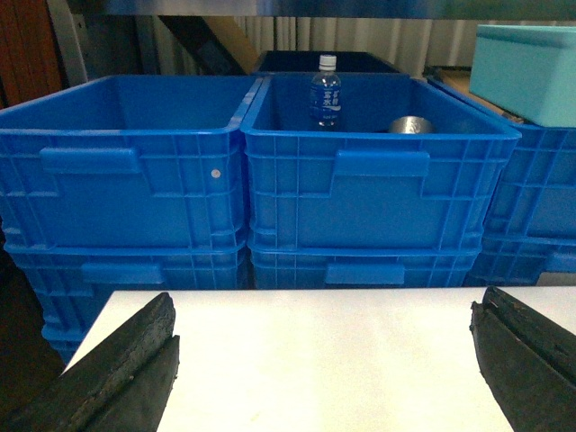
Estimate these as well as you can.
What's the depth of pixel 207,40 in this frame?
1.131 m
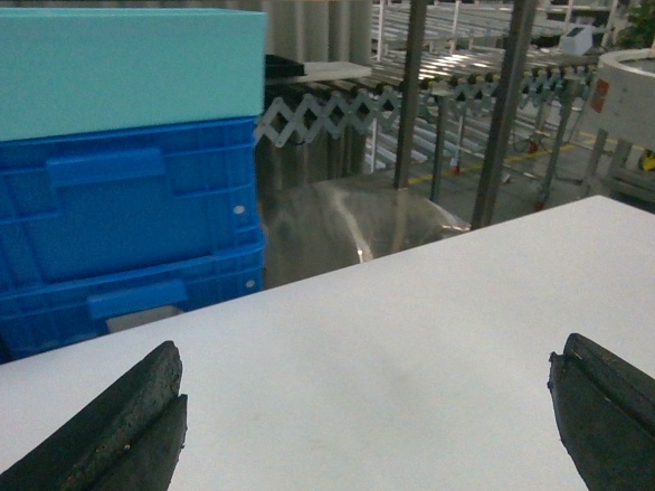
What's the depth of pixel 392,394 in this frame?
0.427 m
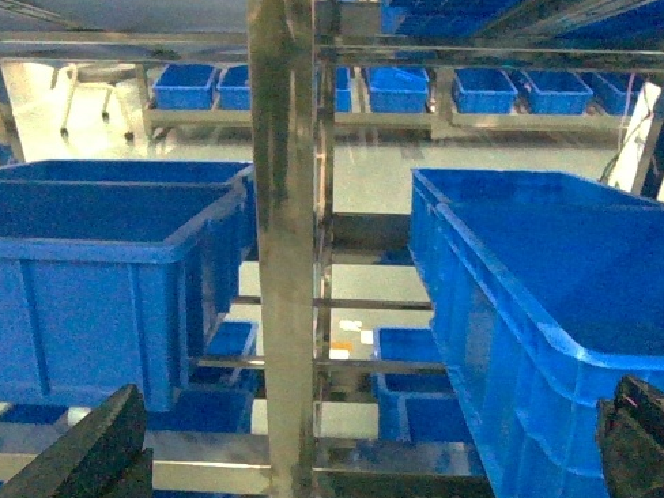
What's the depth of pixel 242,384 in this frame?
1.067 m
